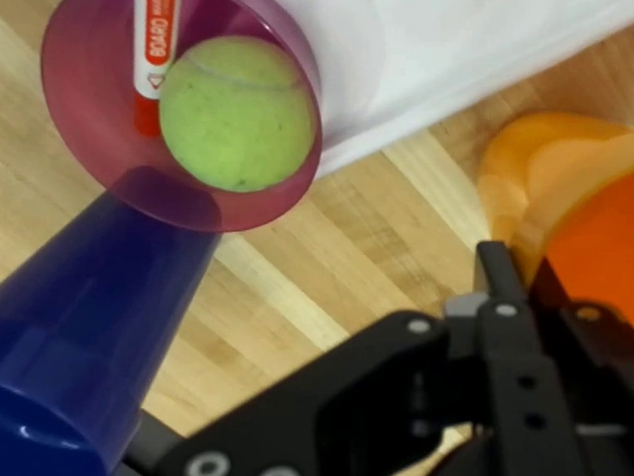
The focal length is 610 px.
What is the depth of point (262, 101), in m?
0.229
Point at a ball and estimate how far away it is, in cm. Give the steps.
Position in the image: (237, 114)
Edge pixels: (159, 114), (317, 114)
Apparent size = 317 - 159 = 158 px
True size ≈ 6.0 cm
Distance from the camera = focal length × true size / apparent size = 610 × 6.0 / 158 = 23.2 cm
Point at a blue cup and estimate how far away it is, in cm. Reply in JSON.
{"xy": [63, 343], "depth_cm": 23.0}
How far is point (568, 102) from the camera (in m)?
0.276
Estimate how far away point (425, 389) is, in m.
0.119
